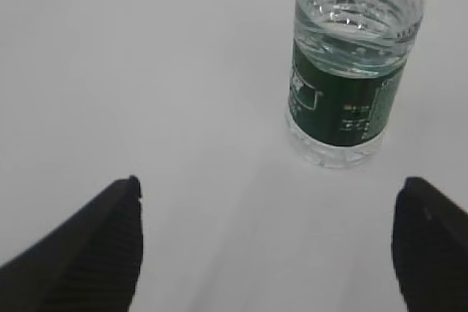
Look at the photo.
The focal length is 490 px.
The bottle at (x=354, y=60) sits 116 mm from the gripper's fingertips.
